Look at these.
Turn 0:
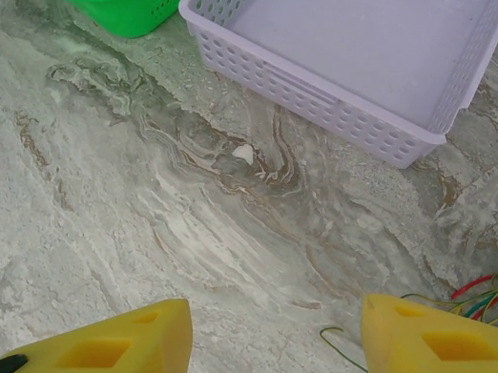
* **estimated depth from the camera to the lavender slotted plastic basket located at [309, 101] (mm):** 333
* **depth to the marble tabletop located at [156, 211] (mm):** 340
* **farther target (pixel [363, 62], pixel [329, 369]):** pixel [363, 62]
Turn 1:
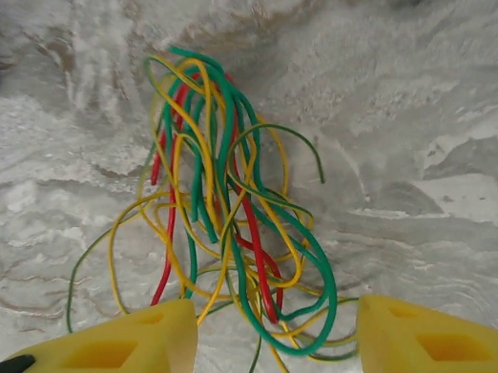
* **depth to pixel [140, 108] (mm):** 198
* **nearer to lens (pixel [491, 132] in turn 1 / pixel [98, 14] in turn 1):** pixel [491, 132] in turn 1
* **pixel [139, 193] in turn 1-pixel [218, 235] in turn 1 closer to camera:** pixel [218, 235] in turn 1
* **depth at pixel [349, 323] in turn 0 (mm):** 304
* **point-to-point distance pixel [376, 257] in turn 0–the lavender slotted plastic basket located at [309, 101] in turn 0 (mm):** 151
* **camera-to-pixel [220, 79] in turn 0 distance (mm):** 389
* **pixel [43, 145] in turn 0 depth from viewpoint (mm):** 364
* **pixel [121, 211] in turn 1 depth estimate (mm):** 202
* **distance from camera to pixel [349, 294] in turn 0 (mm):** 313
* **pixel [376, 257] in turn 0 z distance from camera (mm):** 323
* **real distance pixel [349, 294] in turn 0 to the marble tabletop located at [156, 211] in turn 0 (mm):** 183
